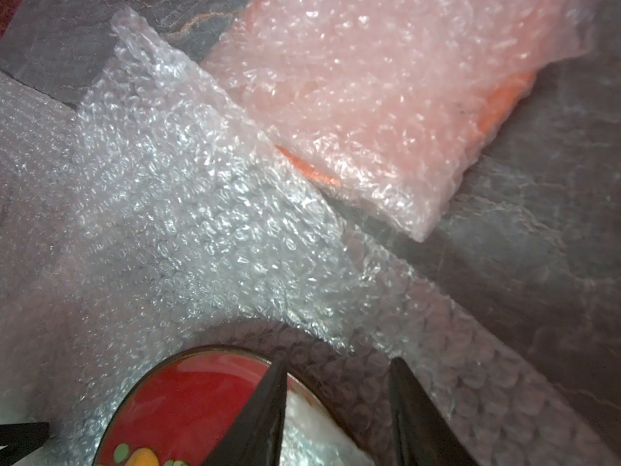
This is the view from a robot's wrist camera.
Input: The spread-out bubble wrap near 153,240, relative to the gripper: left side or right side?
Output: Confirmed: left.
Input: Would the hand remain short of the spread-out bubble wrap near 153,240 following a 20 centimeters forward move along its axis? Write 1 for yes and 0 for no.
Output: 0
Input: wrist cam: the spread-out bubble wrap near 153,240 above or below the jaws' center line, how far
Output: Looks like 0.5 centimeters up.
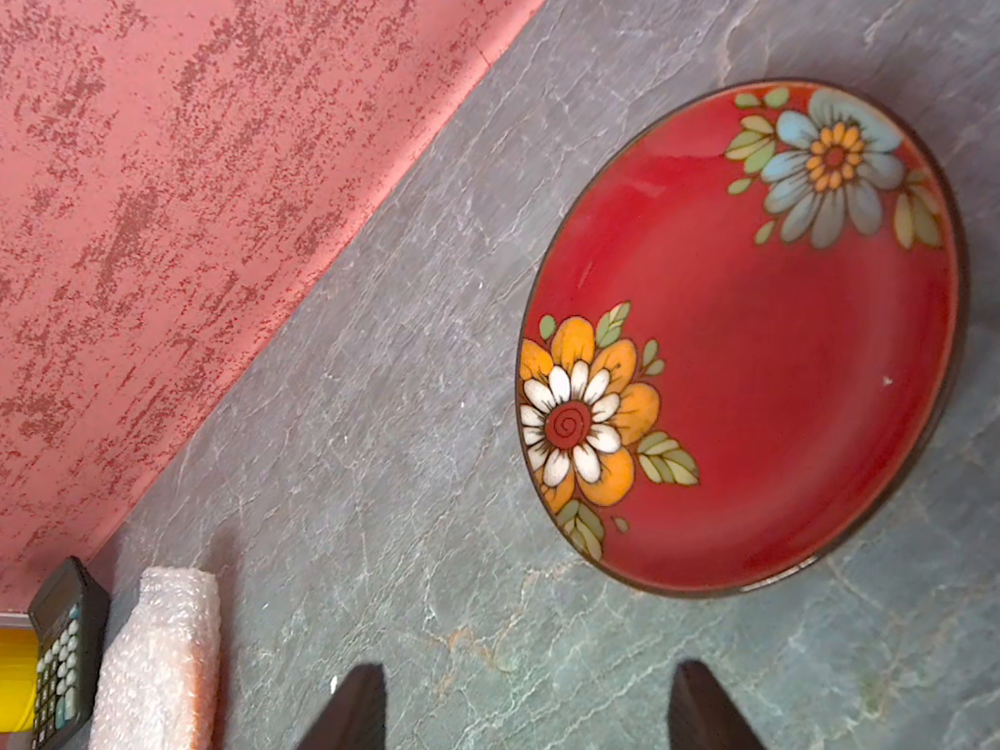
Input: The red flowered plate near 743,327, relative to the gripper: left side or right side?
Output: Confirmed: right.
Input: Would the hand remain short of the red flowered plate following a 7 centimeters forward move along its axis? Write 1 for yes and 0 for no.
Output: 1
